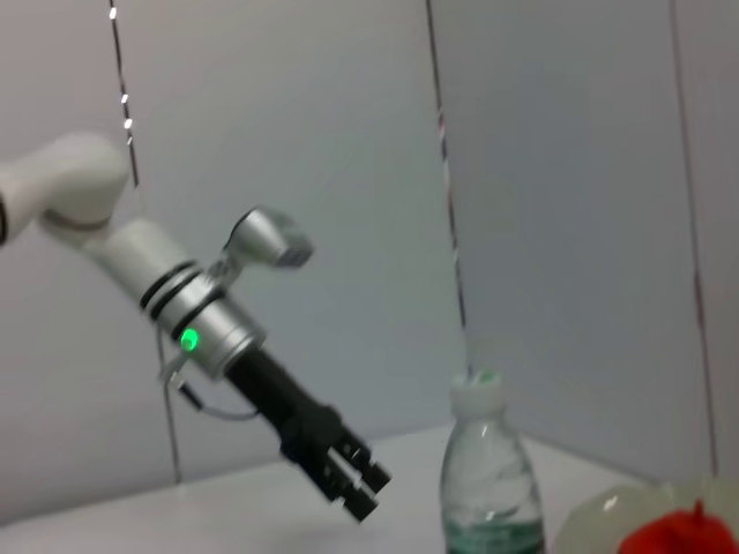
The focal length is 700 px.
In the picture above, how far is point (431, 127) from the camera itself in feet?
3.14

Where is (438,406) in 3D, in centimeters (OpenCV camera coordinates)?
(8.5, 17.8, 97.4)

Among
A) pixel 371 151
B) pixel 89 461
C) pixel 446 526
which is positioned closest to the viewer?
pixel 446 526

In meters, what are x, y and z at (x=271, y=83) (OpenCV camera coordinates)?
(-0.131, -0.243, 0.872)

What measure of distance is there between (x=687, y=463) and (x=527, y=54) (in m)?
0.45

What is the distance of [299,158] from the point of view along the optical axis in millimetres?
888

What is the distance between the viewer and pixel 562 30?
0.72m

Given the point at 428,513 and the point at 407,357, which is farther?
the point at 407,357

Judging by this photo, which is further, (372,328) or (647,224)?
(372,328)

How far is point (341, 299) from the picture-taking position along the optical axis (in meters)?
0.92

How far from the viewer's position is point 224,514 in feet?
2.37

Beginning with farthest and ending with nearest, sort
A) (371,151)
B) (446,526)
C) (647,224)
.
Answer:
(371,151), (647,224), (446,526)

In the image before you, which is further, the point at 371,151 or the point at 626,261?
the point at 371,151

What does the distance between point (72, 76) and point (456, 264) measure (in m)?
0.53

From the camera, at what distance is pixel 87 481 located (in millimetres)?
811

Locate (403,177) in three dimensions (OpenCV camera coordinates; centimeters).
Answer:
(3.5, -13.8, 94.2)

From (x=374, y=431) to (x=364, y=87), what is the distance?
457 millimetres

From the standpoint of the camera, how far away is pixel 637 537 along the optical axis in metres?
0.45

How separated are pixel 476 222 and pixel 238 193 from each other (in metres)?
0.31

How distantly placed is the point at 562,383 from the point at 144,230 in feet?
1.59

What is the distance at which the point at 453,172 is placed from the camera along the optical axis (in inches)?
37.54

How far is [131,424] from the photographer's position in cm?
82.7

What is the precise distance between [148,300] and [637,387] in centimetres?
46.2
